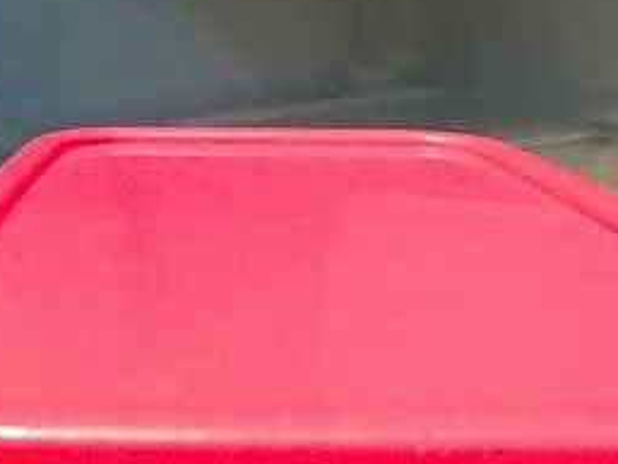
Q1. If I'm looking through this camera, how far away is the spot at pixel (159, 193)? I need it in mm. Digits only.
A1. 87

Q2. From where the camera stands, is the spot at pixel (419, 174) or the spot at pixel (58, 253) closer?
A2. spot at pixel (58, 253)

Q3. Estimate the distance from the camera to the spot at pixel (489, 359). I need it in mm. Digits only.
A3. 62

Q4. From where this photo was taken, how far away is the spot at pixel (513, 320)? I need it in mm. Digits only.
A4. 66

